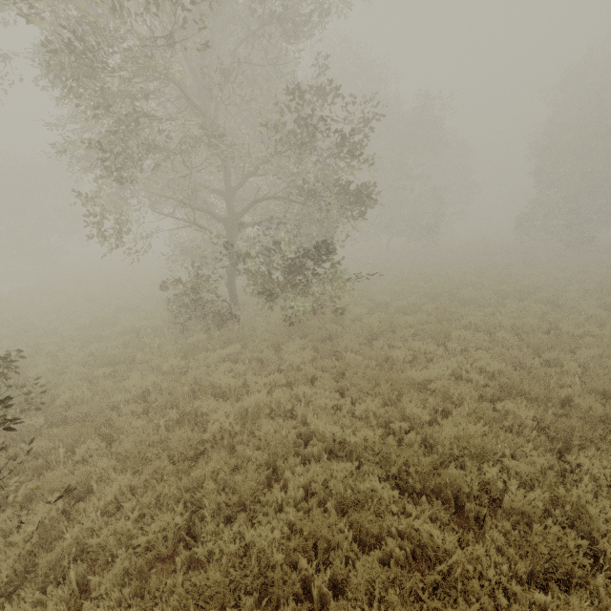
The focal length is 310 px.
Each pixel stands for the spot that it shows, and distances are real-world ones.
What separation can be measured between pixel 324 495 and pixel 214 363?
559 centimetres

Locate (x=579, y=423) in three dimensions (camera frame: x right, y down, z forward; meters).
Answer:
(4.76, 2.05, 5.31)

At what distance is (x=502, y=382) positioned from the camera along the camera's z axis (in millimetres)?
6906

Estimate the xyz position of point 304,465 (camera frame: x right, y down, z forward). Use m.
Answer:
(-0.03, 2.93, 5.59)

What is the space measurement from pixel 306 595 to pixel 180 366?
6.52 m

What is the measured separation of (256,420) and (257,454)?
3.57 feet

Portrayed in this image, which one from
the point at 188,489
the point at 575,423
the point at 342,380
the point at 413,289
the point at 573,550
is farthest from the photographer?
the point at 413,289

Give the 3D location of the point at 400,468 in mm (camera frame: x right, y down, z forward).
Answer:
(1515, 2595, 4871)

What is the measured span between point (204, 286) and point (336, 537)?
9422 mm

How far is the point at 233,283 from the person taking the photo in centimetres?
1396

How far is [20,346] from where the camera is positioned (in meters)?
10.7

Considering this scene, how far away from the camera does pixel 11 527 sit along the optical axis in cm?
426

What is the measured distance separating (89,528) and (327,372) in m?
5.65

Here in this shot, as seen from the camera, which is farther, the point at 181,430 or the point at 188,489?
the point at 181,430

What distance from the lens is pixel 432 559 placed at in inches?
145

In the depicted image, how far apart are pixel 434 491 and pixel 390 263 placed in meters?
21.1

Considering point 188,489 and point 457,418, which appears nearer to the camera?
point 188,489

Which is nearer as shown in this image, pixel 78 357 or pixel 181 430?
pixel 181 430

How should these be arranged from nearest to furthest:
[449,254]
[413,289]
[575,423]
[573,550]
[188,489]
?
[573,550] < [188,489] < [575,423] < [413,289] < [449,254]

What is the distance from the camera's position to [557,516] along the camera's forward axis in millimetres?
4148

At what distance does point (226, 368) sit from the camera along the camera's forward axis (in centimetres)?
839

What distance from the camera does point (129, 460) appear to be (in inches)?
213

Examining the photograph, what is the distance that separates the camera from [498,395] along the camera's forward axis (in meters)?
6.96
